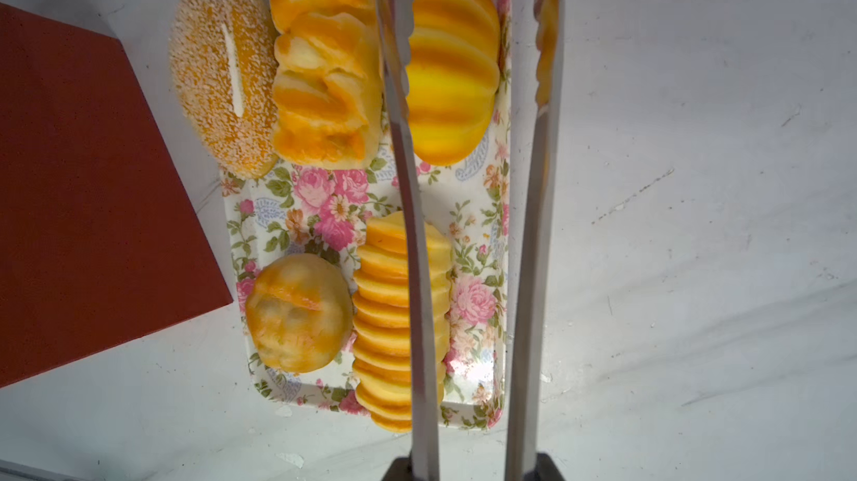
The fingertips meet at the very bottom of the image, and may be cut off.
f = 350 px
lateral move to align with the bread at [298, 316] ... 11.6cm left
end effector to the bread at [298, 316] axial ... 13.6cm
offset from gripper axis to the tray at [322, 197] ... 11.1cm left, 2.0cm up
the tray at [322, 197] depth value ... 26.1cm
